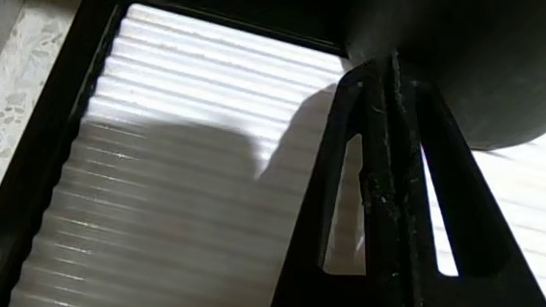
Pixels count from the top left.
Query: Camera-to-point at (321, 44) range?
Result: around 15.5 cm
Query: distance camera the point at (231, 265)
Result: around 13.5 cm
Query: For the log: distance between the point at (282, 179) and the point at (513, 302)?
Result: around 7.2 cm
